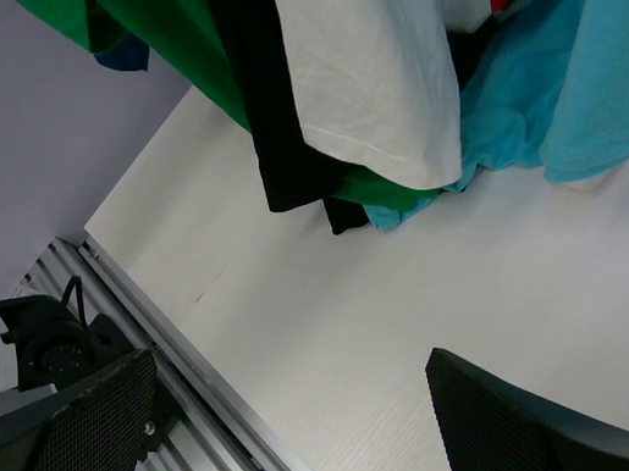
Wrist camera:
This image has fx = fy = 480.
(1) Say whether the green cloth @ (180, 29) is less than 0.17 m from the pincer tips. Write 1 for yes and 0 for no.
Solution: 0
